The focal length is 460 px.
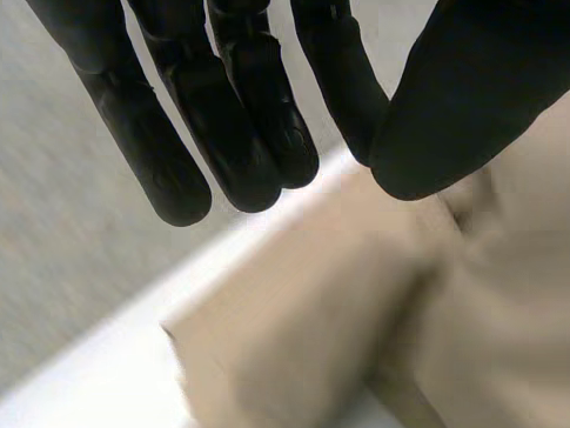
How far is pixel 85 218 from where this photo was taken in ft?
2.00

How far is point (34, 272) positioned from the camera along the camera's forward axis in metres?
0.60

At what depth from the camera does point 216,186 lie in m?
0.66

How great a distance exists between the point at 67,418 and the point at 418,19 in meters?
0.72

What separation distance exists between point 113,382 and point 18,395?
19.0 cm

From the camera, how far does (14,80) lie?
56.2cm

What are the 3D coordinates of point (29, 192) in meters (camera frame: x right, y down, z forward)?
(-0.316, -0.027, 0.583)

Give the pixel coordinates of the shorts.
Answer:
(303, 329)

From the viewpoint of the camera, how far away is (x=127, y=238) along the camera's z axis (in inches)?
24.76

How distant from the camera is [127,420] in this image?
0.43m

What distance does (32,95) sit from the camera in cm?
57.0

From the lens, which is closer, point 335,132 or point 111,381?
point 111,381

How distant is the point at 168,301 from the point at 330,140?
33.4 cm

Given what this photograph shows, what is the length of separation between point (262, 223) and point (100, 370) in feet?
0.85

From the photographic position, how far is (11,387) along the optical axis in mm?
607

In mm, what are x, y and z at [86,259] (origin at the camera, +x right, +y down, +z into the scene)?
(-261, 60, 616)
